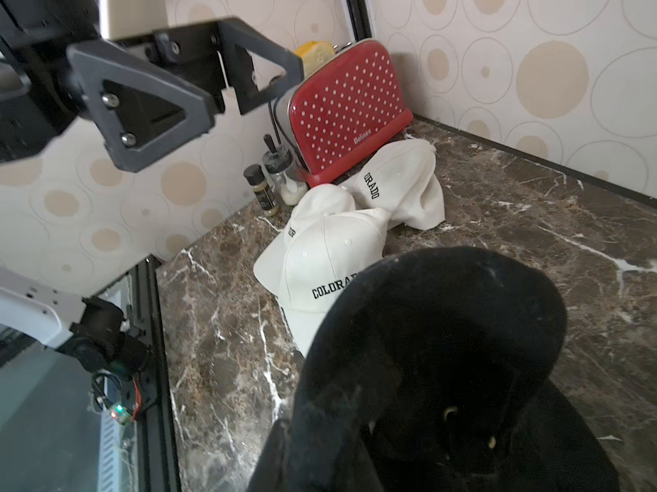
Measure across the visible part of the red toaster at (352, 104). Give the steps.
Physical span ≈ 24.7 cm
Opposite edges: (295, 144), (396, 75)
Apparent span = √((396 - 295)² + (144 - 75)²) = 122 px
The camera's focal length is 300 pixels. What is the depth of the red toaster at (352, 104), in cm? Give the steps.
Distance = focal length · physical span / apparent span = 300 · 24.7 / 122 = 60.7 cm
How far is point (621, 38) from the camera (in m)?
0.359
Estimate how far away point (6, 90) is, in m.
0.231
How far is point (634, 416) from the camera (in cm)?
27.9
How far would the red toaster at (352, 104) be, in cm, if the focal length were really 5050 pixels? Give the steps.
Distance = focal length · physical span / apparent span = 5050 · 24.7 / 122 = 1022.4 cm
